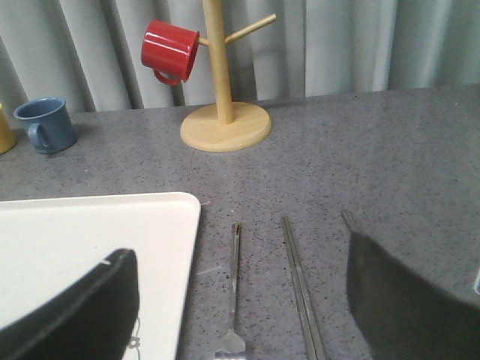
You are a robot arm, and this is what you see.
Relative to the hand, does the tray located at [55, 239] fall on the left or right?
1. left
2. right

1

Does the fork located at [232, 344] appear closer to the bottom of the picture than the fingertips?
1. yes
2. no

1

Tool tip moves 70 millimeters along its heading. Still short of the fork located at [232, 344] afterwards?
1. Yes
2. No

1

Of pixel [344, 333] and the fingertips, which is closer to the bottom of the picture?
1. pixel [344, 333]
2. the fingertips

1

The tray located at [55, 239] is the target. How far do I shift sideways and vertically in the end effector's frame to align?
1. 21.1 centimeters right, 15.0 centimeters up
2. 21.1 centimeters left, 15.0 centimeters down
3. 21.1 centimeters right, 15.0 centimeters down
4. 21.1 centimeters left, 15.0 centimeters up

2

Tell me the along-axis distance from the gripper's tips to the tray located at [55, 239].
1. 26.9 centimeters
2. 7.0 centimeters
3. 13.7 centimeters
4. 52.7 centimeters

1

